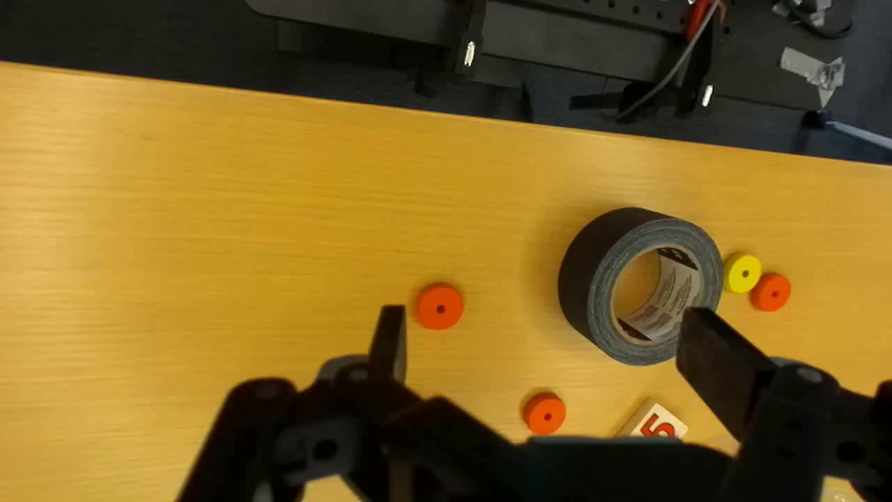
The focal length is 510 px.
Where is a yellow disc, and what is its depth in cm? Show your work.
Position in the image: (741, 263)
Opposite edges: (742, 253), (742, 292)
Apparent size = 292 − 253 = 39 px
Physical size ≈ 3.7 cm
Distance from the camera = focal length × physical size ÷ apparent size = 510 × 3.7 ÷ 39 = 48.4 cm
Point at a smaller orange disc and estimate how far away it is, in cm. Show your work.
Position in the image: (769, 295)
Opposite edges: (759, 309), (783, 276)
Apparent size = √((783 − 759)² + (309 − 276)²) = 41 px
Physical size ≈ 3.6 cm
Distance from the camera = focal length × physical size ÷ apparent size = 510 × 3.6 ÷ 41 = 44.8 cm
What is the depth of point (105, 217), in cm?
32.5
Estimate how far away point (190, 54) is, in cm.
115.5
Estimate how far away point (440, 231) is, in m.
0.385
